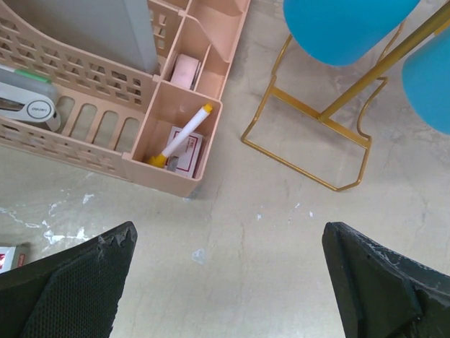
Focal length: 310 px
- Determine how far the end effector tips are from the stapler at (19, 104). Roughly is fine. Don't use digits.
- eleven inches
- Should the end effector go left or right so it's aligned with the peach lattice file organizer at (135, 105)?
- left
- I need to know whether the small white box at (187, 152) is less than 20 inches from the hand's fingertips.
- yes
- How far is it, along the gripper's heading, from the fingertips to the peach lattice file organizer at (135, 105)? Roughly is fine. Don't use digits.
- eight inches
